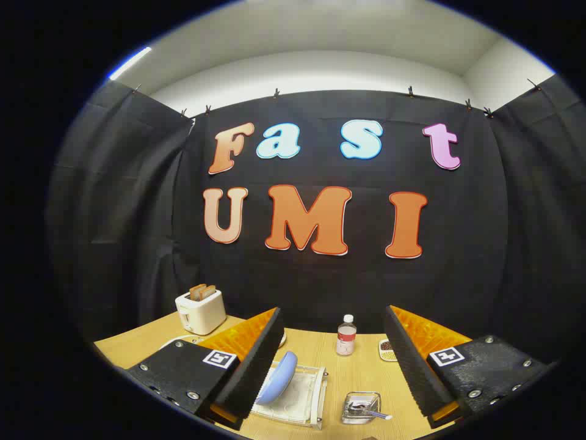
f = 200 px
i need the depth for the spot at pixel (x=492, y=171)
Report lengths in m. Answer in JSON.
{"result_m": 0.545}
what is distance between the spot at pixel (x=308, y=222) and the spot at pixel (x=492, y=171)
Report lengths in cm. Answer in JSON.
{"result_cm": 91.9}
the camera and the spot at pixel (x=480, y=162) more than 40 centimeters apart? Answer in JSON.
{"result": true}
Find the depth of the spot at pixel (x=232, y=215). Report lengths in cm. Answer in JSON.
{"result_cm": 89.6}
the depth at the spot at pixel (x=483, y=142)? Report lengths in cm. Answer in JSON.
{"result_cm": 56.7}
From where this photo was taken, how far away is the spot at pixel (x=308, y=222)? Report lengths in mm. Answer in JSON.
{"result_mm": 782}
